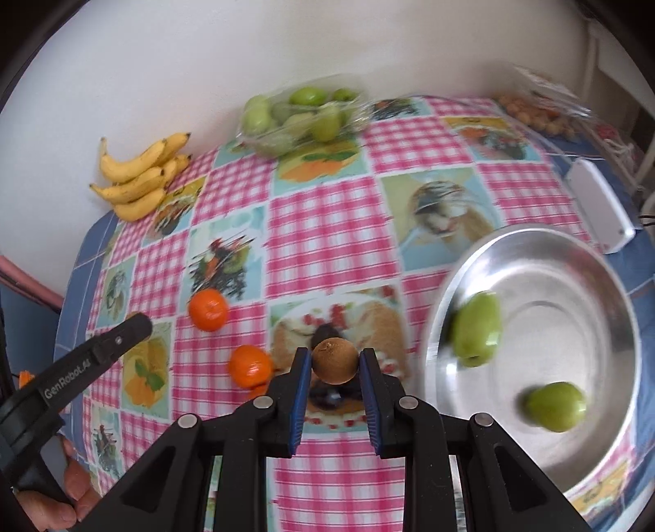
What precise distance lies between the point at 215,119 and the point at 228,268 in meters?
0.31

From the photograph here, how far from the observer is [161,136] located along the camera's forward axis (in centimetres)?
33.9

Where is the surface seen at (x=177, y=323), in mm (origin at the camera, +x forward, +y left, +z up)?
(250, 179, -41)

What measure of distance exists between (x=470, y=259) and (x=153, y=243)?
1.363 ft

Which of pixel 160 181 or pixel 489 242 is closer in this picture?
pixel 489 242

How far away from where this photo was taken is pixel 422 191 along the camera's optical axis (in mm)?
238

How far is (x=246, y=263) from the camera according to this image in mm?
255

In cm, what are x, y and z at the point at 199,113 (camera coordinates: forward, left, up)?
(32.4, 23.7, 31.3)

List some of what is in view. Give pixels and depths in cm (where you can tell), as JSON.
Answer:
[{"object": "dark plum", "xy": [323, 334]}, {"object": "steel plate", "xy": [544, 255], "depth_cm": 16.9}, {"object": "white box", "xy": [599, 204]}]

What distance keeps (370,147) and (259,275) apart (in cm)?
20.8

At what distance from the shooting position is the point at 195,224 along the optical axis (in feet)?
0.99

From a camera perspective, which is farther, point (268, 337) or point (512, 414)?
point (268, 337)

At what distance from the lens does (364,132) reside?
0.30m

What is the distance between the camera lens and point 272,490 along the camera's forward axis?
0.16 metres

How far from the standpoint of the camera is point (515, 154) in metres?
0.23

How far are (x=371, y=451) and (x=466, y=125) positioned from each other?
413 millimetres

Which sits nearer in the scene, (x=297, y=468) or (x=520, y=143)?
(x=297, y=468)

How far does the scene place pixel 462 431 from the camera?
0.219 ft
